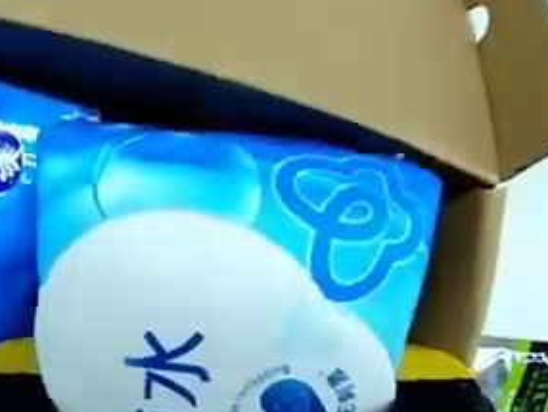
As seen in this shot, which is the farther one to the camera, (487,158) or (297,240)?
(487,158)

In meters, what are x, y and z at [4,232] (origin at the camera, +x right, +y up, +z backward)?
(-0.081, -0.010, -0.103)

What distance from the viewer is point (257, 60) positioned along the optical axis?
101 millimetres

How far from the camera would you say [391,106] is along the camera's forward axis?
0.111m

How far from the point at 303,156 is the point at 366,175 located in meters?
0.015

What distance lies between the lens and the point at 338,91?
4.18 inches

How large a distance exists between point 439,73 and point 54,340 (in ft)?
0.441

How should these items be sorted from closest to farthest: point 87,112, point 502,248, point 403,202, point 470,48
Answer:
point 403,202 → point 87,112 → point 470,48 → point 502,248

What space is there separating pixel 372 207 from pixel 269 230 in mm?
24

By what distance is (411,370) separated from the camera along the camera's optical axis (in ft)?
0.306

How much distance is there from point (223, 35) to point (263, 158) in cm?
4.1

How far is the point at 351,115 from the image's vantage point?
105mm

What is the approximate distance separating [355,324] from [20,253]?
0.096m

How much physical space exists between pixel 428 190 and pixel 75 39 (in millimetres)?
95

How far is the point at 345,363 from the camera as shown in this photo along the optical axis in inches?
2.98

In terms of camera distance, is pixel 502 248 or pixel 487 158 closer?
pixel 487 158

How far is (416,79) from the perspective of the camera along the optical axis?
119 millimetres

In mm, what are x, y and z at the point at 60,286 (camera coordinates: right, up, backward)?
(-38, -16, -66)

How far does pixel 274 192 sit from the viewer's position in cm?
7.8

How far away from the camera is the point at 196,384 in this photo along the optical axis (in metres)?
0.069

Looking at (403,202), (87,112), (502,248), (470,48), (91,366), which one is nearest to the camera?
(91,366)

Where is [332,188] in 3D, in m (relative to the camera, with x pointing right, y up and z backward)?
(0.012, 0.003, -0.083)

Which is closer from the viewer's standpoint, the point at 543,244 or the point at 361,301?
the point at 361,301
